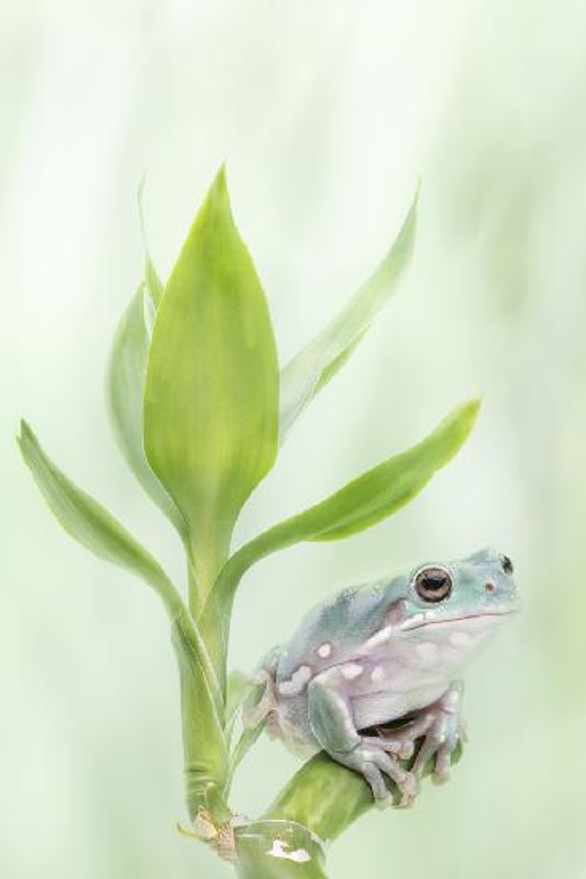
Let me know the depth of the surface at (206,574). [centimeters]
Approximately 46.8 centimeters.
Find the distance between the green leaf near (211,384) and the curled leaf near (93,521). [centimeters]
Approximately 4.0 centimeters.
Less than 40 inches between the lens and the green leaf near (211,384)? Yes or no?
Yes.
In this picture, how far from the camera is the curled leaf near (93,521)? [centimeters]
Approximately 44.6 centimeters.
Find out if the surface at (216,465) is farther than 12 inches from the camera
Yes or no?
Yes.
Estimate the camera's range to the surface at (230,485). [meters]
Approximately 0.456 meters.
